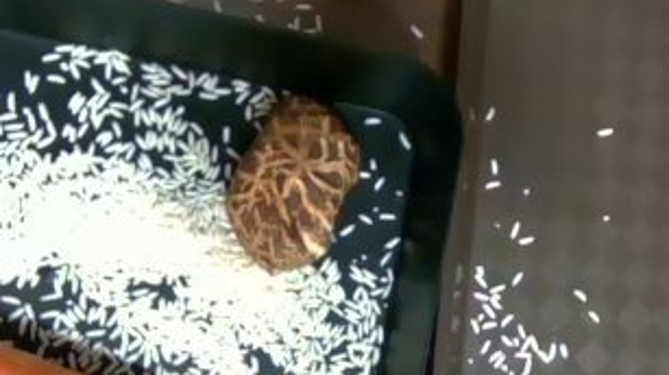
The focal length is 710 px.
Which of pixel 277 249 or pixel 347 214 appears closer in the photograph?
pixel 277 249

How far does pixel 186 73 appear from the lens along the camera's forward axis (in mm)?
283

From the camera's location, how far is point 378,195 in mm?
282

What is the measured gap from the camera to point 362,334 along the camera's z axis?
0.27 m

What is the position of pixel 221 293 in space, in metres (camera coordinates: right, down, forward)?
(-0.042, 0.040, 0.272)

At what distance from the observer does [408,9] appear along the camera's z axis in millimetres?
294

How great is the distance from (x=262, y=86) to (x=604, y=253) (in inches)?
6.07

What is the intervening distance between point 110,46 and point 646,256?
0.747 ft

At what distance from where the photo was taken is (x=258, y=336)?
10.65 inches

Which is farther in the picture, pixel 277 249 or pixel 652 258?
pixel 652 258

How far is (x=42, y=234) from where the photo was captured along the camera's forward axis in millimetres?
271

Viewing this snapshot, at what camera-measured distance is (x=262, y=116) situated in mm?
283

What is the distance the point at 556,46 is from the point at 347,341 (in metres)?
0.15

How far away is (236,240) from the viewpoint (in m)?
0.28

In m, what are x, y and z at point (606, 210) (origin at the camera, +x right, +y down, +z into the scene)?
(0.114, 0.009, 0.287)

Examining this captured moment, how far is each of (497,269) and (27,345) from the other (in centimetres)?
17.9

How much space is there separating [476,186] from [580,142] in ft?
0.16

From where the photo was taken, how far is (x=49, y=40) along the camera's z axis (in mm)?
282

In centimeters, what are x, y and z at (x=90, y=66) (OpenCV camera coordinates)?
(-8.9, -4.4, 28.1)

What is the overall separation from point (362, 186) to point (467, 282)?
0.06 metres

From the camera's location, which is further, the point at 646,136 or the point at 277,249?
the point at 646,136
